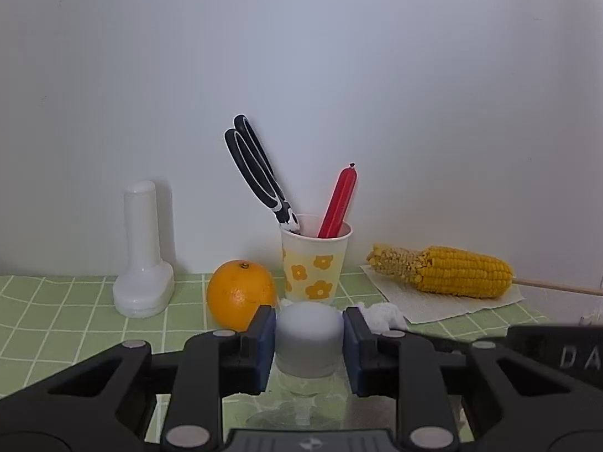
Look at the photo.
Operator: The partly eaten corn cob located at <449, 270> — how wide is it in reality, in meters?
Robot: Approx. 0.059 meters.
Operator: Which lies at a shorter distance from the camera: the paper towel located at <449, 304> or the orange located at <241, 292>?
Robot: The orange.
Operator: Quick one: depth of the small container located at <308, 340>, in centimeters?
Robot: Approx. 12.6 centimeters.
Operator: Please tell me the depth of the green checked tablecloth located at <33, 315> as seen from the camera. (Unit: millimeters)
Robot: Approx. 385 millimeters.
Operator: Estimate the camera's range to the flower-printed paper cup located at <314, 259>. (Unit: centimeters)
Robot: Approx. 45.1 centimeters.
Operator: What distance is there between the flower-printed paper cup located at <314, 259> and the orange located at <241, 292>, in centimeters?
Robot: Approx. 9.7 centimeters.
